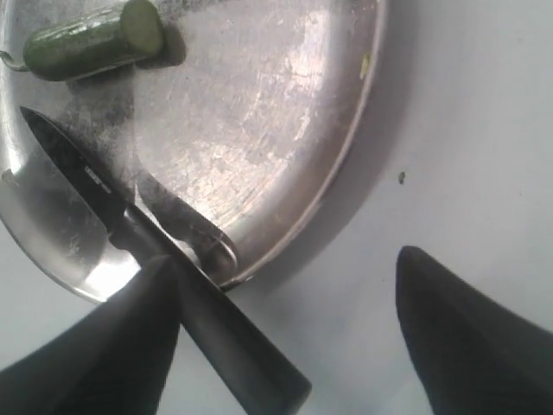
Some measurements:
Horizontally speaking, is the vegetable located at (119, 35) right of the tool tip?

no

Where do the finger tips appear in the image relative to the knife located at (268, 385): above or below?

above

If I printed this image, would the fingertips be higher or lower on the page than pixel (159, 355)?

higher

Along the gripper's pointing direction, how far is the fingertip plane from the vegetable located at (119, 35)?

about 102 millimeters

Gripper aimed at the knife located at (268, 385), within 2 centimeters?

no

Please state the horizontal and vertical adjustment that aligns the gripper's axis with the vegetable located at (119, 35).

70 millimeters to the left, then 71 millimeters up

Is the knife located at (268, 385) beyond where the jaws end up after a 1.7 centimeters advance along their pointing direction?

no

